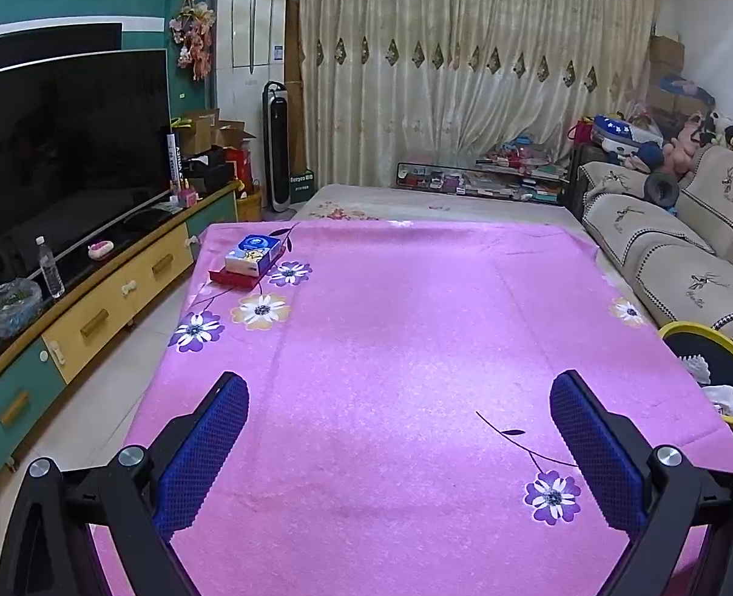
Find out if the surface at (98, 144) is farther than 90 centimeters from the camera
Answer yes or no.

yes

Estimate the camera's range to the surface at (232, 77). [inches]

Estimated at 85.3 inches.

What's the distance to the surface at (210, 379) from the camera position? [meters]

Roughly 0.335 meters from the viewpoint.

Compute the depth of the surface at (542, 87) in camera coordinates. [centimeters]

I'd estimate 229.0 centimeters.

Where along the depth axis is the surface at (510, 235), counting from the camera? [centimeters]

Around 57.1 centimeters.

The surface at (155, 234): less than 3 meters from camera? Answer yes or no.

yes

